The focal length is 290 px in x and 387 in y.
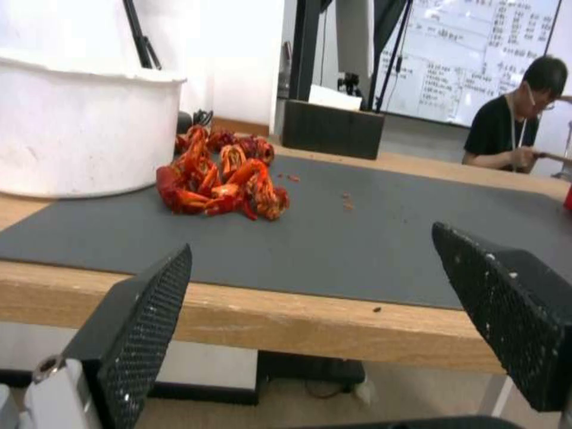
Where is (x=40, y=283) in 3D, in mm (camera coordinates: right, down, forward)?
(-149, 30, 172)

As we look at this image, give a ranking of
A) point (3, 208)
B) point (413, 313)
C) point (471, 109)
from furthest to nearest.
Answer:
point (471, 109), point (3, 208), point (413, 313)

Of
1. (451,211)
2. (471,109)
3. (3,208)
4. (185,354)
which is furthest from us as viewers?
(471,109)

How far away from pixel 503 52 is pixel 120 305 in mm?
3385

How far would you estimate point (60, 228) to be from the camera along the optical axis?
0.723 ft

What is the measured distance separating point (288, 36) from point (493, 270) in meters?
2.823

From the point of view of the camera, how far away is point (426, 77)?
2587 mm

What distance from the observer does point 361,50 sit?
51.04 inches

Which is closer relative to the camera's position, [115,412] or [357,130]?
[115,412]

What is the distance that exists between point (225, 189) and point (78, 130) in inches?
5.20

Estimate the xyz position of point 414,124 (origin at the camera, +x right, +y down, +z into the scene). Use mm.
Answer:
(1300, -702, 2910)

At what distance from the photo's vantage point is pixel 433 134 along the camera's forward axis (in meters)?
2.952

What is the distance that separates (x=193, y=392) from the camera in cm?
102.7

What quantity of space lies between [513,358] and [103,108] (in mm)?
292

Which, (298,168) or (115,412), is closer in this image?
(115,412)

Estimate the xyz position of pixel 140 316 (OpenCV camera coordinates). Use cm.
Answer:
(-4.2, 2.1, 8.2)

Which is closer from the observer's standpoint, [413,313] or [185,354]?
[413,313]

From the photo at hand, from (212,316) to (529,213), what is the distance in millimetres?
528

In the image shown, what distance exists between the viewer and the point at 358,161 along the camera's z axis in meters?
0.647

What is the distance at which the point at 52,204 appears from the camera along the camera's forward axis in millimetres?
250

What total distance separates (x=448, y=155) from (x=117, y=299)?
344.2 cm

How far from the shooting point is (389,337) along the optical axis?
184 mm

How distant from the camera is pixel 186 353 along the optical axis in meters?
1.000
